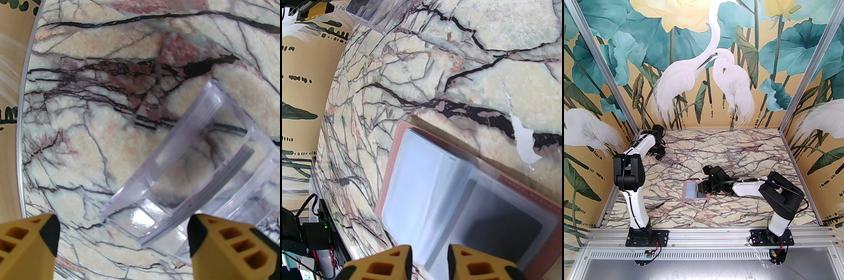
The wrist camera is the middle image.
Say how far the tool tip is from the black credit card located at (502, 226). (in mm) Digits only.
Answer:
36
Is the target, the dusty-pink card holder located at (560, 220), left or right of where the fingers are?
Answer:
right
